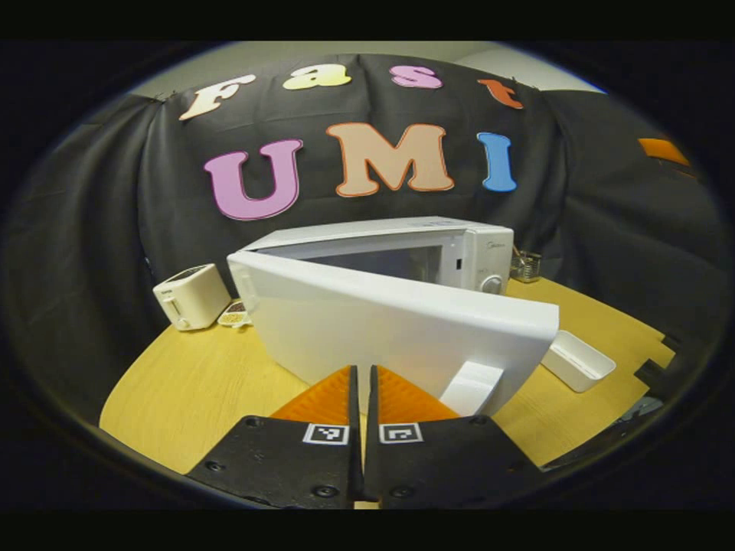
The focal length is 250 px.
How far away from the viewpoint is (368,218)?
679 millimetres

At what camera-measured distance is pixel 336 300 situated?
0.17m

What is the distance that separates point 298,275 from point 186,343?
463 mm

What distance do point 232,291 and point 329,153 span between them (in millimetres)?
555

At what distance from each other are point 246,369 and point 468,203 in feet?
2.54

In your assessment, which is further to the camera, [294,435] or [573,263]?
[573,263]

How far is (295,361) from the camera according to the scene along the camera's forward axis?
28.6 centimetres

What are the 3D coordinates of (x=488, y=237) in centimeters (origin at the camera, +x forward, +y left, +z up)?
(31.8, -17.5, 6.3)

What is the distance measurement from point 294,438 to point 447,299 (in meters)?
0.11

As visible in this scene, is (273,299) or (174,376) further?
(174,376)

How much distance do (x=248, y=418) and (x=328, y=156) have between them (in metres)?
0.68

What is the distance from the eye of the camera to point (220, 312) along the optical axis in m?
0.57

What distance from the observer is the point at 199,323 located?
1.560 ft

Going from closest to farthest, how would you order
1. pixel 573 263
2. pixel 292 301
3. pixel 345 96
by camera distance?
pixel 292 301
pixel 345 96
pixel 573 263

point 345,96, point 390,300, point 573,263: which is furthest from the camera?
point 573,263

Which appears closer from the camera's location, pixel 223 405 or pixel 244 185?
pixel 223 405

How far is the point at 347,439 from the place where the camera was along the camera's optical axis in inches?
2.57

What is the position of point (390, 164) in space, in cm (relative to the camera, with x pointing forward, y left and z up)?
(62.1, -6.6, 35.3)

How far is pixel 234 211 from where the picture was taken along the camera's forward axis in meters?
0.61

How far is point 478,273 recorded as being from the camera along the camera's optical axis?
0.34 meters

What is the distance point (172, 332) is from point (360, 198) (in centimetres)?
66.0

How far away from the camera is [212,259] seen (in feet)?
2.12

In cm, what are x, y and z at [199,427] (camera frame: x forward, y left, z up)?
(20.9, 22.9, -23.4)
